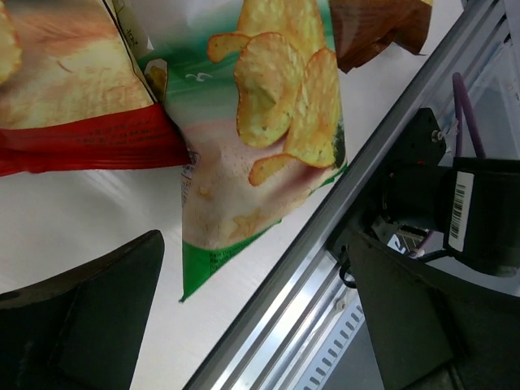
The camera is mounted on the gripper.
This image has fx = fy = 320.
Input: The ribbed aluminium rail at 316,283 won't move. To reach it, does the glossy red chips bag at 72,90 go up or down in the image?
1: up 2: down
Output: 2
Input: Quick one: left or right to line the gripper up with the glossy red chips bag at 72,90?
1: left 2: right
Output: 1
Input: is the robot's gripper to the right of the dark brown chips bag at 374,28?
1: Yes 2: No
Output: 2
Input: right or left: gripper position relative to the ribbed aluminium rail at 316,283 in the photo?
1: right 2: left
Output: 2
Input: When the ribbed aluminium rail at 316,283 is moved over to the dark brown chips bag at 374,28, does it end up farther from the camera or closer to it?
1: closer 2: farther
Output: 1
